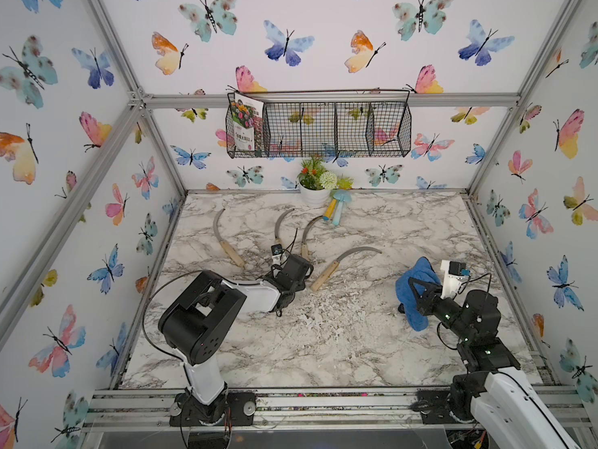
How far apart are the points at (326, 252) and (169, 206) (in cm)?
64.8
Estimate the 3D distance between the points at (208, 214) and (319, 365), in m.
0.675
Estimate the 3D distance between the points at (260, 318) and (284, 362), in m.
0.143
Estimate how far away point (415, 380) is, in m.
0.801
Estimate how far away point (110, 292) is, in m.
0.848
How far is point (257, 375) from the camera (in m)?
0.809
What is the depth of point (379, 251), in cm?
105.7
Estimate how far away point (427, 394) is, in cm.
77.4
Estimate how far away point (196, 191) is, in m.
1.268
